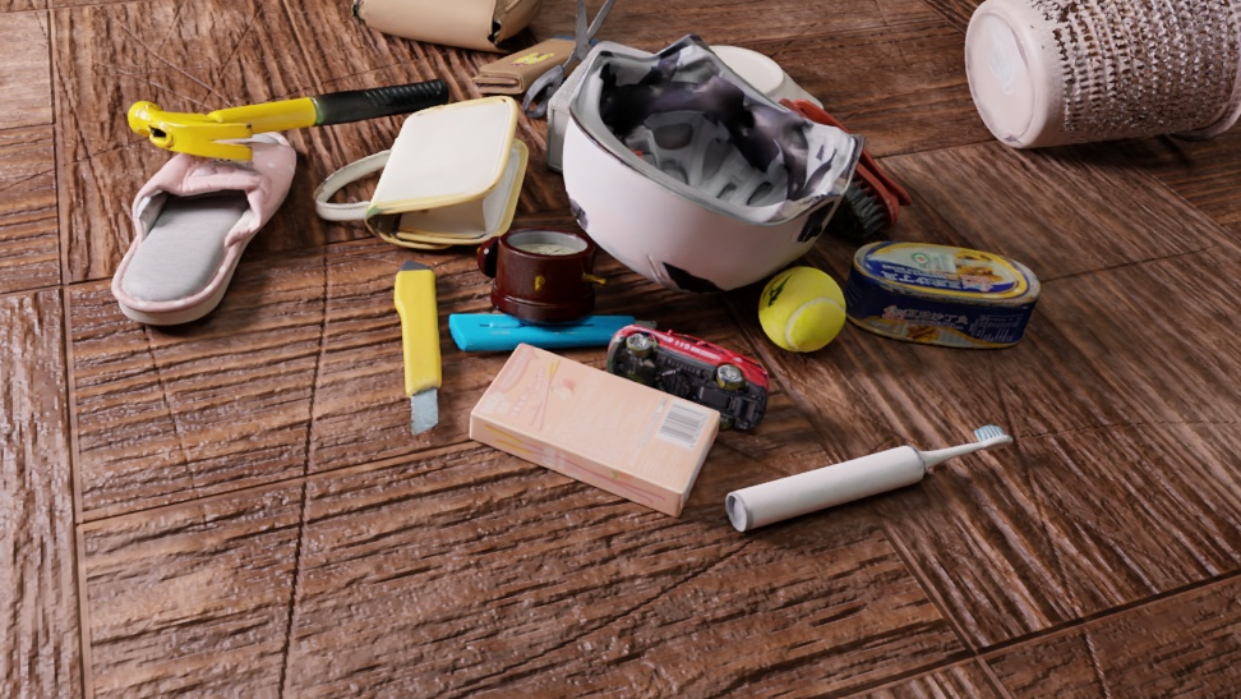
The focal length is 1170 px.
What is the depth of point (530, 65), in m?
1.18
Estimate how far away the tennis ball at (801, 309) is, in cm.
90.0
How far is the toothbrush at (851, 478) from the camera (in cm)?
79.7
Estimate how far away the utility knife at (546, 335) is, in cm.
90.1
